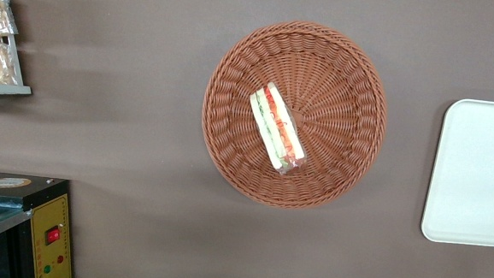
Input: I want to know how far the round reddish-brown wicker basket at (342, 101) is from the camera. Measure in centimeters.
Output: I'd say 56.1 cm.
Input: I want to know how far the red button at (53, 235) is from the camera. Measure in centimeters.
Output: I'd say 56.9 cm.
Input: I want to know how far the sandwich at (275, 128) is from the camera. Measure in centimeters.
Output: I'd say 49.2 cm.
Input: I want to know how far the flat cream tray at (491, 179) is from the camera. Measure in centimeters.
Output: I'd say 60.9 cm.
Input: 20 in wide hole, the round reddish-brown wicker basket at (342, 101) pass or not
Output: Yep.
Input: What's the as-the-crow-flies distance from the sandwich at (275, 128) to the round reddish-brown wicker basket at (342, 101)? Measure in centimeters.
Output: Roughly 14.4 cm in a straight line.
